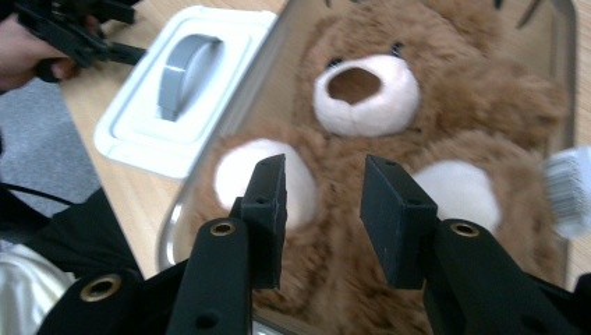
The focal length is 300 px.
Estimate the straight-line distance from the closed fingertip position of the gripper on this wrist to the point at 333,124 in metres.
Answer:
0.080

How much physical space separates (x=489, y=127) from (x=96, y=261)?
1.272 feet

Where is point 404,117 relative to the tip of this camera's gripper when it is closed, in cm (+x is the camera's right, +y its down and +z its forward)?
(5.4, -3.7, 5.9)

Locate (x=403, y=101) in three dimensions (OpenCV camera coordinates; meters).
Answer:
(0.060, -0.037, 0.167)

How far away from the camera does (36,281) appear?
29.5 cm

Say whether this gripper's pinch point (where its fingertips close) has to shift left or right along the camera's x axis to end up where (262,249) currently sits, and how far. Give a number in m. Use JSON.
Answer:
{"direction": "left", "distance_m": 0.017}

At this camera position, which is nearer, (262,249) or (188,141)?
(262,249)

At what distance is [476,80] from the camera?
6.21 inches

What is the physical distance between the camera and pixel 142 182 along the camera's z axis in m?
0.310

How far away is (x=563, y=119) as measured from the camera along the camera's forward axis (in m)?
0.146

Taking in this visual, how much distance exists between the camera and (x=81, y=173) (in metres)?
1.135

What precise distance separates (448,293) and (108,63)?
18.80 inches

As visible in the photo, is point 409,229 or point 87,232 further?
point 87,232

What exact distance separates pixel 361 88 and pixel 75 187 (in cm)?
127.0

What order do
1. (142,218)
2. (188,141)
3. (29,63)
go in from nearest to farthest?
(142,218) → (188,141) → (29,63)

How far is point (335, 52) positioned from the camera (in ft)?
0.628

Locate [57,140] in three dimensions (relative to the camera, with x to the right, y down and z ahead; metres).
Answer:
(-0.972, -0.115, 1.233)

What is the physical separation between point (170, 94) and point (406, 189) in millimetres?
300

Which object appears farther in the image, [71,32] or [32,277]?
[71,32]

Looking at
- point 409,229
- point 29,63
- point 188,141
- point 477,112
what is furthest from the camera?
point 29,63

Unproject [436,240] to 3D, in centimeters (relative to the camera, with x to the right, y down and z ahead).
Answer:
(3.4, 1.7, 7.1)

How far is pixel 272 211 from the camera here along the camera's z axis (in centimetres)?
7.7

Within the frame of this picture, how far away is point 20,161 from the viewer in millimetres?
1217

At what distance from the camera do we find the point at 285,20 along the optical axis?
21.5 centimetres

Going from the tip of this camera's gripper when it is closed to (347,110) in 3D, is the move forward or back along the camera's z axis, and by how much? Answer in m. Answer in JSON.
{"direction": "forward", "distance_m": 0.062}

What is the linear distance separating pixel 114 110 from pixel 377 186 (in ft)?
1.180

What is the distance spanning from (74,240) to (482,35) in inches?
16.99
